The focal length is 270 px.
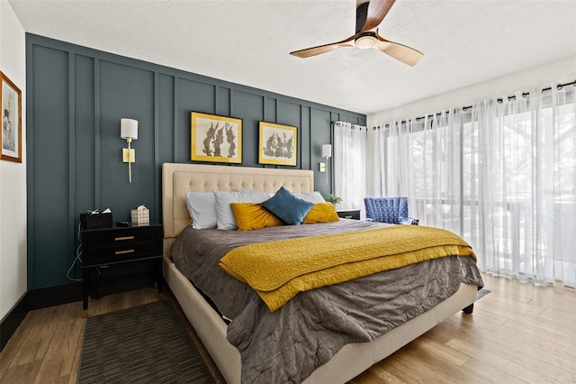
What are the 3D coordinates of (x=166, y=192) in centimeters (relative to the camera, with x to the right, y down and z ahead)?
(-142, 1, 319)

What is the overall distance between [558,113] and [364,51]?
2350mm

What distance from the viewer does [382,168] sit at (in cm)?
509

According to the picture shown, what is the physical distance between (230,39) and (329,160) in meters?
2.77

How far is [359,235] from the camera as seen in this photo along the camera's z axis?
7.20 feet

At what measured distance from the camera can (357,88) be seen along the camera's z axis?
404 centimetres

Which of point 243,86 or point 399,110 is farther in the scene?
point 399,110

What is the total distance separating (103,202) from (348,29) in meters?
3.06

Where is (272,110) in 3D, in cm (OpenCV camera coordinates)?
(-24, -125, 421)

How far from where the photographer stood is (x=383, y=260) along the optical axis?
1766 mm

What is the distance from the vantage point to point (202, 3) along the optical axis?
219 cm

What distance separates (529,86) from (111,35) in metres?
4.73

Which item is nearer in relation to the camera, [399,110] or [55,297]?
[55,297]

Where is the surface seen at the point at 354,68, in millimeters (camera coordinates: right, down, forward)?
(809, -1513, 3350)

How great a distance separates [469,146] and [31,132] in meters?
5.21

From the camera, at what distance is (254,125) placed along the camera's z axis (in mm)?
4027

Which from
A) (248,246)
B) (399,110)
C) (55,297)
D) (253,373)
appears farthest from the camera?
(399,110)

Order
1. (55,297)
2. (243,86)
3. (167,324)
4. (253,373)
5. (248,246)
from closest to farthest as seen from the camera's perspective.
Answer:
(253,373) → (248,246) → (167,324) → (55,297) → (243,86)

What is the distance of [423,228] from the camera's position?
2529 millimetres

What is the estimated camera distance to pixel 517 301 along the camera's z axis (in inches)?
108

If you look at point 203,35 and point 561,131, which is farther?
point 561,131

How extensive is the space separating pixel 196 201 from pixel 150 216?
0.62m

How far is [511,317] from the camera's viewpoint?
240 cm
